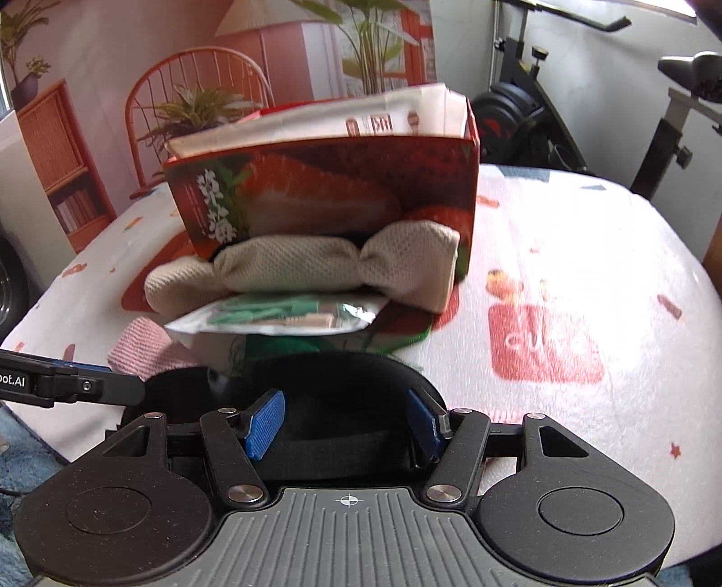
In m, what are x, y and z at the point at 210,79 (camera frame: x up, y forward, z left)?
(0.614, 0.668, 0.349)

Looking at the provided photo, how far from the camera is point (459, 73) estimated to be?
3.516 ft

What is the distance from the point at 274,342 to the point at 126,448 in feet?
0.435

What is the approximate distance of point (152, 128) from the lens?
2.294ft

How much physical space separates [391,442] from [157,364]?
0.612 feet

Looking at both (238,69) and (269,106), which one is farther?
(269,106)

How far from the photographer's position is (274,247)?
0.254 meters

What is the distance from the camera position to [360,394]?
5.67 inches

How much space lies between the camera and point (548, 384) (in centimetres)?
20.1

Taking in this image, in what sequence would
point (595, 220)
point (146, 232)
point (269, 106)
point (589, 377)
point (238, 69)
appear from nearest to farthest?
1. point (589, 377)
2. point (595, 220)
3. point (146, 232)
4. point (238, 69)
5. point (269, 106)

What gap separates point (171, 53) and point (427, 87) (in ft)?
2.642

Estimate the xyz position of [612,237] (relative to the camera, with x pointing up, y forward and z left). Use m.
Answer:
(0.096, 0.310, -0.330)

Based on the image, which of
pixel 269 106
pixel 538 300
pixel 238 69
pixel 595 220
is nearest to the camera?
pixel 538 300

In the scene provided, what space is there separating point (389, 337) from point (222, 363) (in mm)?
124

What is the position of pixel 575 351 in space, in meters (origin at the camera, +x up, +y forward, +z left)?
(-0.028, 0.214, -0.177)

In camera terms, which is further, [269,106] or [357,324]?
[269,106]

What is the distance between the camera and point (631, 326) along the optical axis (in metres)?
0.216

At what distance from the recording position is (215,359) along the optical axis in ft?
0.731

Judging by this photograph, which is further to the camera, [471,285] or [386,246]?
[471,285]

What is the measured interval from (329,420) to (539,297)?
222 mm

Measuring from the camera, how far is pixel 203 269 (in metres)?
0.274

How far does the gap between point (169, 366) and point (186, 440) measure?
0.538ft

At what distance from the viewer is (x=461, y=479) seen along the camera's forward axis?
0.061 meters
